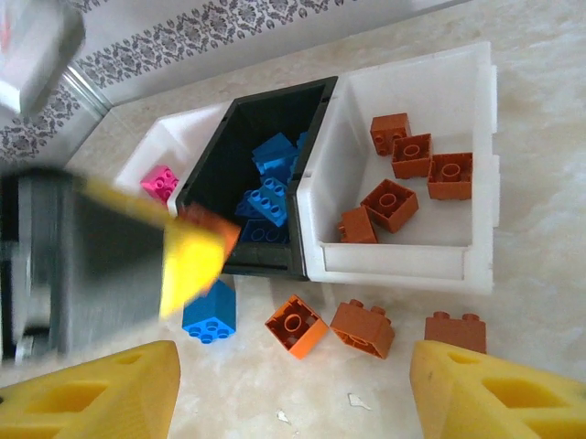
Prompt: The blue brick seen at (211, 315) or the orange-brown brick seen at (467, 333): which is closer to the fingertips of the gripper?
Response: orange-brown brick

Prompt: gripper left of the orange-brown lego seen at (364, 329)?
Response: yes

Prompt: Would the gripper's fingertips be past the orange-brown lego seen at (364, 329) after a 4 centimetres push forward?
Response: no

